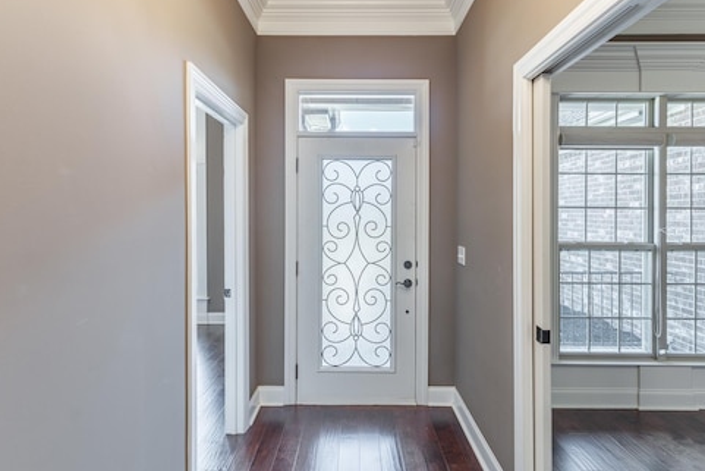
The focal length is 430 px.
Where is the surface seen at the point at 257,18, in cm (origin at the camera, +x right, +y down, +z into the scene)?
(-71, -162, 326)

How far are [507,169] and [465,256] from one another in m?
1.00

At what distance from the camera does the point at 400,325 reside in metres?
3.37

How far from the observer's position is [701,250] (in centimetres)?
338

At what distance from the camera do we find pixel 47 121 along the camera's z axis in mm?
1063

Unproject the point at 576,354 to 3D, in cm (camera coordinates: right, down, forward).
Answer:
(180, 95, 339)

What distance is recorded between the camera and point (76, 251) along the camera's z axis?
117cm

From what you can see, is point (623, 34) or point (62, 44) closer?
point (62, 44)

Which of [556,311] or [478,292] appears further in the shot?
[556,311]

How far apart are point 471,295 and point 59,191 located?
95.0 inches

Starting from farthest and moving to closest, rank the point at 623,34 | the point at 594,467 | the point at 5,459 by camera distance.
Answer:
the point at 623,34 → the point at 594,467 → the point at 5,459

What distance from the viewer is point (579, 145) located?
3313mm

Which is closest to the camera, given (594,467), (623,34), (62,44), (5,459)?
(5,459)

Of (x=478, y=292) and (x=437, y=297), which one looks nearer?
(x=478, y=292)

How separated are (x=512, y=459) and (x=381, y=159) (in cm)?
221

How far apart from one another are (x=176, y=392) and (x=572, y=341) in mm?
2998

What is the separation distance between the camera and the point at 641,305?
11.3ft

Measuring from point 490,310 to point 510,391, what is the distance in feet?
1.60

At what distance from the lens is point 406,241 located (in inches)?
133

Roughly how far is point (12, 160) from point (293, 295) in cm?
251

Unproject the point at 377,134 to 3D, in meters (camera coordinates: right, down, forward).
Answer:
(0.20, -0.78, 3.35)

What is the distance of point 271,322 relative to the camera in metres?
3.39

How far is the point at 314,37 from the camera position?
335cm
